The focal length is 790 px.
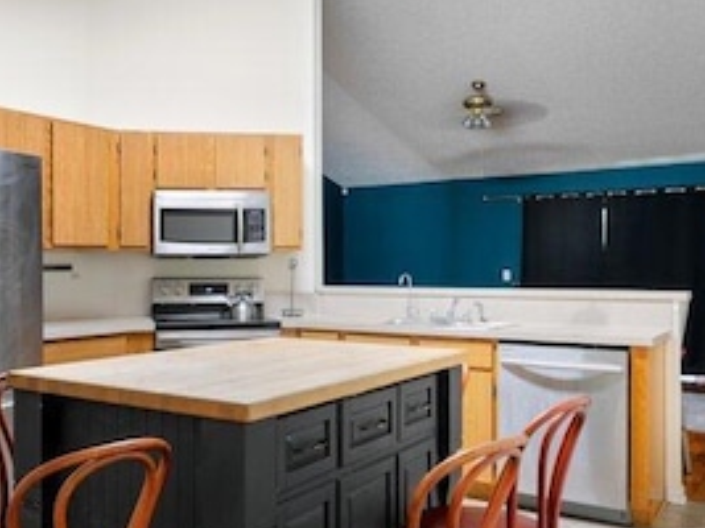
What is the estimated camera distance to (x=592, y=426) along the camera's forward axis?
388cm

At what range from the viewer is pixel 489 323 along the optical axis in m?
4.72

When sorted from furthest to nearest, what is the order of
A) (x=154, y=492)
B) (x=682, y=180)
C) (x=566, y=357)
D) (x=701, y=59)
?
(x=682, y=180) → (x=701, y=59) → (x=566, y=357) → (x=154, y=492)

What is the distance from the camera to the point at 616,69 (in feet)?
21.6

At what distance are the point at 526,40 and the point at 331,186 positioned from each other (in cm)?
356

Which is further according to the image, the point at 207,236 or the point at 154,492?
the point at 207,236

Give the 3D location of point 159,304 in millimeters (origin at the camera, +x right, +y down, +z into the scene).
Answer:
(-1209, 252, 4744)

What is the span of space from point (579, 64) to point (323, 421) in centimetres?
525

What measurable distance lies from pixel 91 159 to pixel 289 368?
2697 millimetres

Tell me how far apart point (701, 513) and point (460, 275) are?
5306 millimetres

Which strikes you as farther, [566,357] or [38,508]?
[566,357]

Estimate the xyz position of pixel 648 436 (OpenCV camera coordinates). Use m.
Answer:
(1.33, 0.80, 3.93)

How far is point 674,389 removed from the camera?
4.23 metres

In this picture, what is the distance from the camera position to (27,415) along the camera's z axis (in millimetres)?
2028

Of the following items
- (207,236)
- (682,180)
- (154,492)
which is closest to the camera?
(154,492)

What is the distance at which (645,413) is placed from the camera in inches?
151

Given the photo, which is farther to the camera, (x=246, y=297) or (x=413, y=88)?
(x=413, y=88)

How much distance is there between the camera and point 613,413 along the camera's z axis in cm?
383

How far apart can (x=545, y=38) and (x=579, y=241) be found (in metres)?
3.07

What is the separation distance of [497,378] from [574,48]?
3303 mm

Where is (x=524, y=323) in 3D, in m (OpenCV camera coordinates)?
(0.93, 0.33, 4.68)

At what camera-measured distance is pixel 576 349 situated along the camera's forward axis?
12.8ft

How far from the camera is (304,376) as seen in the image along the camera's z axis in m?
2.11
